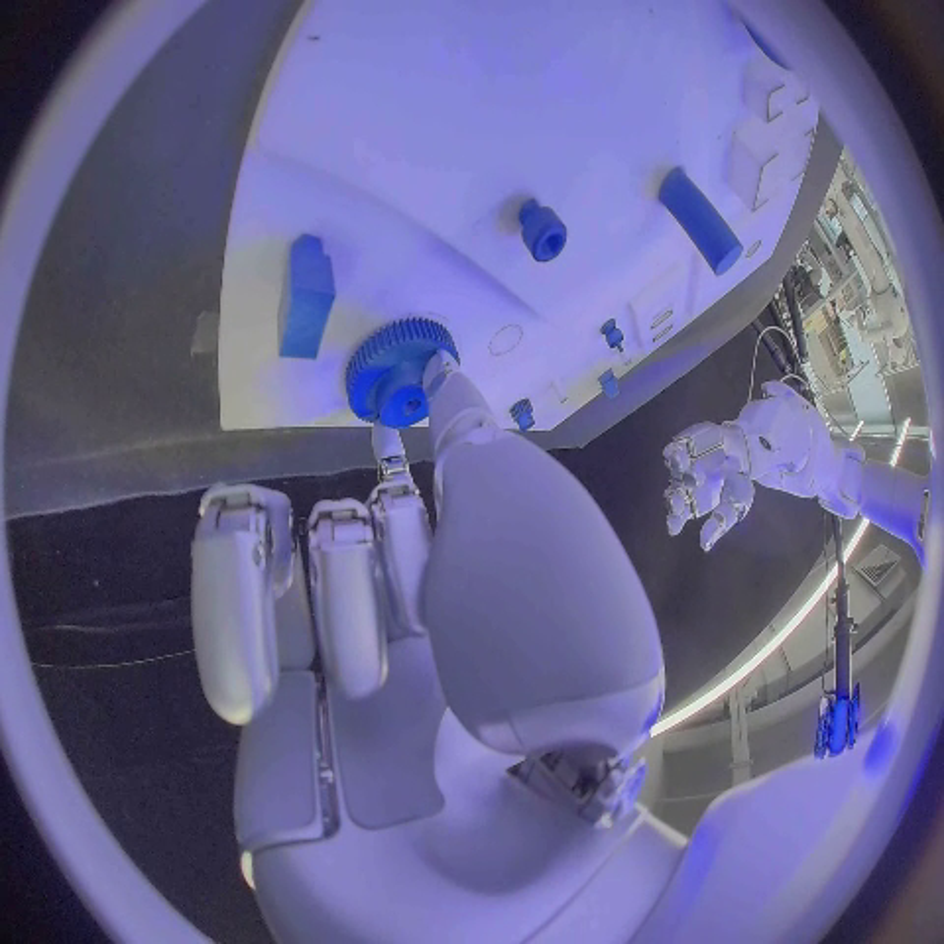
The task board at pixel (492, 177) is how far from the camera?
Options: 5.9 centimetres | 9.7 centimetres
5.9 centimetres

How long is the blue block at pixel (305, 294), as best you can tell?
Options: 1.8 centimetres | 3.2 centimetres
3.2 centimetres

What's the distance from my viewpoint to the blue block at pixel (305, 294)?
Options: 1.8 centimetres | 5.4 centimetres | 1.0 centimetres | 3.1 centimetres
5.4 centimetres

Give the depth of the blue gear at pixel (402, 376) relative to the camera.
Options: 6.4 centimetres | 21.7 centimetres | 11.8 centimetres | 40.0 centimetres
11.8 centimetres

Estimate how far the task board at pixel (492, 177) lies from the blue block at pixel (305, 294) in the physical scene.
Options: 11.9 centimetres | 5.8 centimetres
5.8 centimetres

